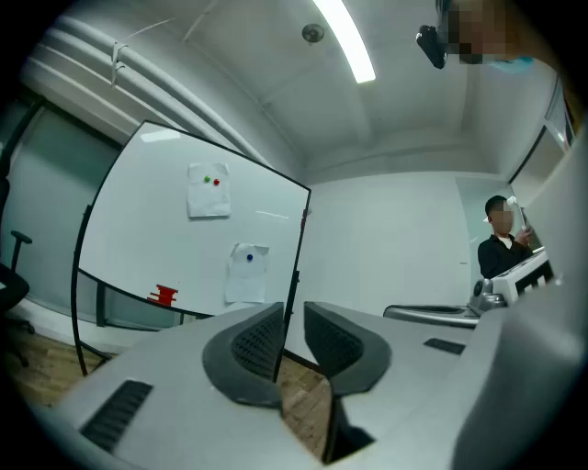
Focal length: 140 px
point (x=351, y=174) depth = 1.93 m.
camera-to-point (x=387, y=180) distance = 1.53 m.
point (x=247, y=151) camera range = 1.09 m.
